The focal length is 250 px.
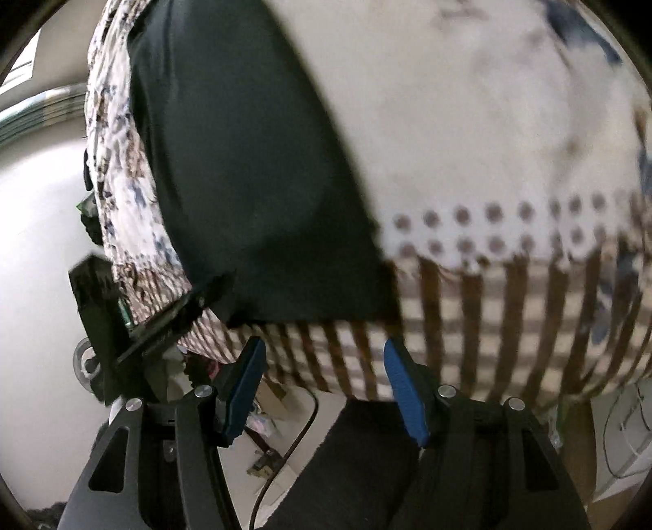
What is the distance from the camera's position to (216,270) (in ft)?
0.816

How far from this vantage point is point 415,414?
2.90 inches
